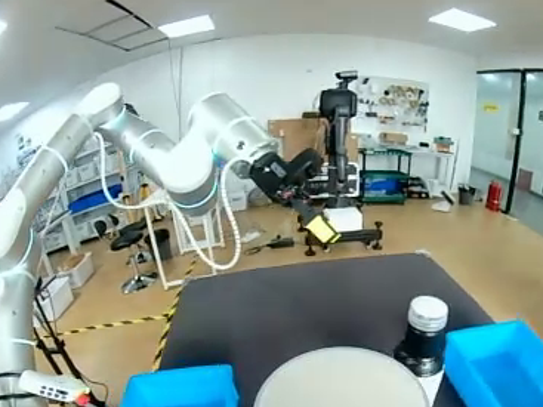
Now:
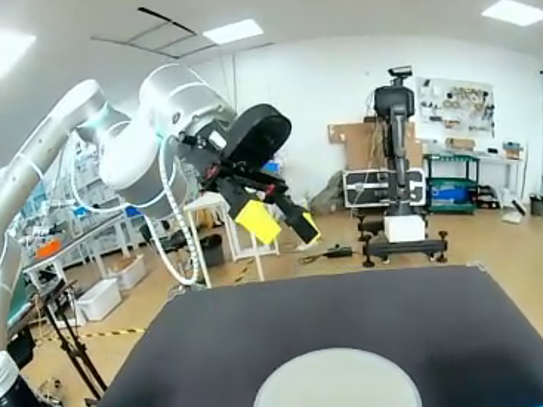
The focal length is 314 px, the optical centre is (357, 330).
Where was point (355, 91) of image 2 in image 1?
[297, 87]
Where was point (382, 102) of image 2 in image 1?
[327, 104]
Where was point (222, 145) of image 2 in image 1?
[283, 174]
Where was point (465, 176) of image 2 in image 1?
[396, 169]
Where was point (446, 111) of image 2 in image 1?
[381, 108]
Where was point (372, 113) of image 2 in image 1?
[314, 111]
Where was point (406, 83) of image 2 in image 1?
[350, 86]
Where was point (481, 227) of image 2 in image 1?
[412, 216]
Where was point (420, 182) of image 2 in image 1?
[355, 175]
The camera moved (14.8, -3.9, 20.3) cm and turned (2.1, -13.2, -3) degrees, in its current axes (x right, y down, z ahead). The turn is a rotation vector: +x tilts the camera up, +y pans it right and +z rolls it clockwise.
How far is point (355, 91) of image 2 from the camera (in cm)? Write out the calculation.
Same point in image 1: (297, 87)
Lens distortion: too large to triangulate
Depth by eye ≈ 313.9 cm
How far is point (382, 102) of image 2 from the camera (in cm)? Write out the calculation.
Same point in image 1: (327, 104)
Lens distortion: too large to triangulate
Depth by eye ≈ 187.8 cm
